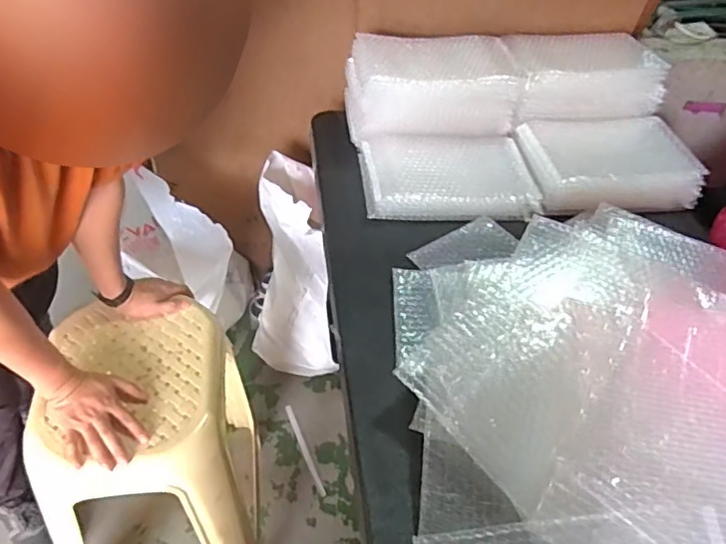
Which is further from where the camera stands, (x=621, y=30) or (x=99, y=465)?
(x=621, y=30)

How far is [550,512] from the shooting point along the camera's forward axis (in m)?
0.579

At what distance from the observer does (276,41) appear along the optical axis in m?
1.267

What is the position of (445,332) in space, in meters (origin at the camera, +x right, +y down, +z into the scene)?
(0.103, 0.076, 0.731)

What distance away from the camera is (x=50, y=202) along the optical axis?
0.717 metres

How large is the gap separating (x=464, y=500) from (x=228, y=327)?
3.806ft

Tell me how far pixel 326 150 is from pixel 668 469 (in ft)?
2.647

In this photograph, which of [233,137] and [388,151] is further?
[233,137]

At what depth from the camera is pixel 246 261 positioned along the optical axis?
1780 millimetres

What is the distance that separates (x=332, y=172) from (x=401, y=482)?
1.976ft

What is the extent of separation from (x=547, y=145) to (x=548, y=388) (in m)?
0.571

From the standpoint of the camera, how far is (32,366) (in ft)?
2.587

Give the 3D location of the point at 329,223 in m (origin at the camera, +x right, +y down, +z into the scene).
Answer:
(-0.058, -0.084, 1.010)

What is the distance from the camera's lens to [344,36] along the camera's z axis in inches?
48.24

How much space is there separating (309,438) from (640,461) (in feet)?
3.502

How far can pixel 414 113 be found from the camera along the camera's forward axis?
3.478ft

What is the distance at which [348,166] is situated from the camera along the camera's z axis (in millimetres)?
1113

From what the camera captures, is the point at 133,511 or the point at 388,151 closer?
the point at 388,151

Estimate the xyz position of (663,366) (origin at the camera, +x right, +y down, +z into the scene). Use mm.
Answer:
(312, 98, 603)

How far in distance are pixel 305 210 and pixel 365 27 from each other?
404mm

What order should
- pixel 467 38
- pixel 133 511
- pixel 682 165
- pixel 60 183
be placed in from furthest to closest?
pixel 133 511 → pixel 467 38 → pixel 682 165 → pixel 60 183

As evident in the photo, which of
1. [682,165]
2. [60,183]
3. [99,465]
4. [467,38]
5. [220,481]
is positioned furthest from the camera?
[467,38]

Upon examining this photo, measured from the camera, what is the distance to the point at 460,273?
0.869m
